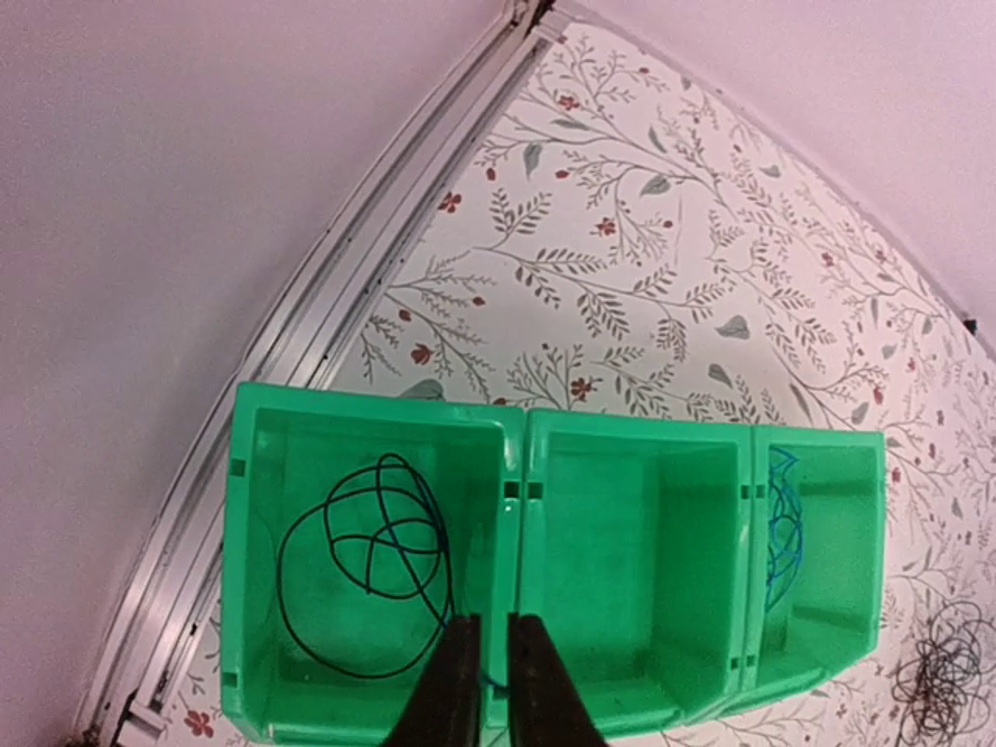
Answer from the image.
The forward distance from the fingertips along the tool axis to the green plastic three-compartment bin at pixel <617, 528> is 168 mm.
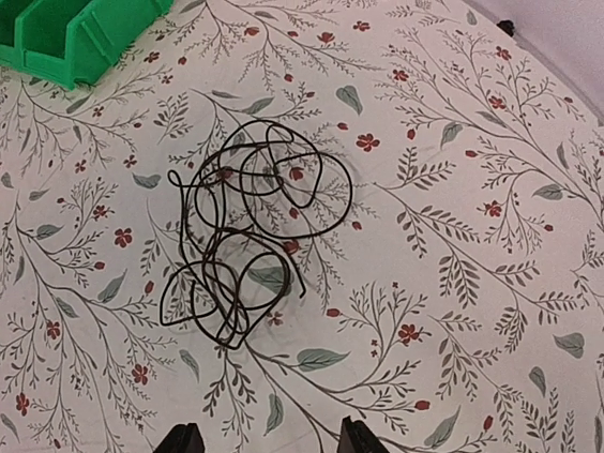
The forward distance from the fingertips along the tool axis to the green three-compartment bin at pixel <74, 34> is 265 mm.
